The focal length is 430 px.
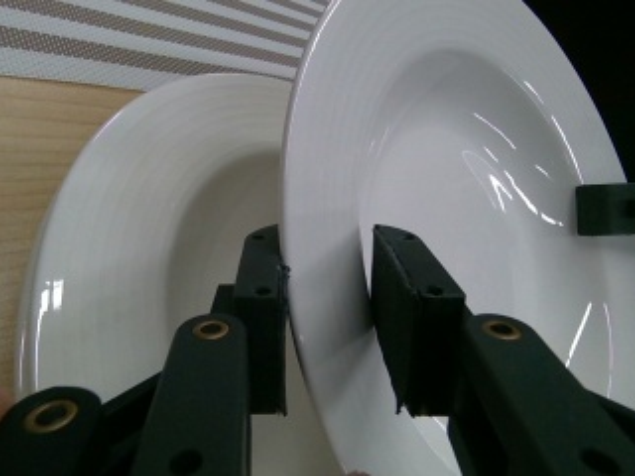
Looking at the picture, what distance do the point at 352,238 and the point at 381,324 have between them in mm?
22

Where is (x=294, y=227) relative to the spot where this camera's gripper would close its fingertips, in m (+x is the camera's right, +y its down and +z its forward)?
(-0.008, -0.010, -0.023)

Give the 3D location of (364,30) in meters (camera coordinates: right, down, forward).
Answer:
(0.012, -0.056, 0.116)

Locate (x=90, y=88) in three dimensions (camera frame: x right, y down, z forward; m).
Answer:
(-0.093, -0.061, 0.170)

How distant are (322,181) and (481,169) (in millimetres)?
116

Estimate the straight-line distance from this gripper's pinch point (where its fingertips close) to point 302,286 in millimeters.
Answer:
24

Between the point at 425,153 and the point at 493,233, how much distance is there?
0.158ft

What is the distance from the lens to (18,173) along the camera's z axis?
0.134m

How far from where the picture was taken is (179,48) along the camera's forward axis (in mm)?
219

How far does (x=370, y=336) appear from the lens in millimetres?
100

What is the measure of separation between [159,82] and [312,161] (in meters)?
0.135

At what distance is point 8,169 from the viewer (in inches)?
5.22

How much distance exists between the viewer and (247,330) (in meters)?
0.076

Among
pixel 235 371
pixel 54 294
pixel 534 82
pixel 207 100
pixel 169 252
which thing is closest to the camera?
pixel 235 371

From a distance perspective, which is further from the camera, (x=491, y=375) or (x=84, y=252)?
(x=84, y=252)

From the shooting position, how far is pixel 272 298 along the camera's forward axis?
0.075 meters

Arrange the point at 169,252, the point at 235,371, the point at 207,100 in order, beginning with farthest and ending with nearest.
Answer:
1. the point at 207,100
2. the point at 169,252
3. the point at 235,371

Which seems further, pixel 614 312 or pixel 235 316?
pixel 614 312

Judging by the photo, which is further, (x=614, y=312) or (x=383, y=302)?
(x=614, y=312)

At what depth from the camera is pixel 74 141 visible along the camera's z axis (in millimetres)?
153

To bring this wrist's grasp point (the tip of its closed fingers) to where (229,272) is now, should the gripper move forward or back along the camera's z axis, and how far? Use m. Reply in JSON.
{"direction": "forward", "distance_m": 0.042}

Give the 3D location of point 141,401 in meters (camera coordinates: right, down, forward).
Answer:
(-0.028, 0.026, 0.066)

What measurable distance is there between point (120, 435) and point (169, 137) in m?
0.088

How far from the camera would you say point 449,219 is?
179mm

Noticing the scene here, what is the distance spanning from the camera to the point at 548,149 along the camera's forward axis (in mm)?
195

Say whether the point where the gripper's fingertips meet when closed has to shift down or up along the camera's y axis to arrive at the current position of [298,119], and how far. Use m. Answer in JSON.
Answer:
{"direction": "up", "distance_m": 0.034}

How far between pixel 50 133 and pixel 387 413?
145 mm
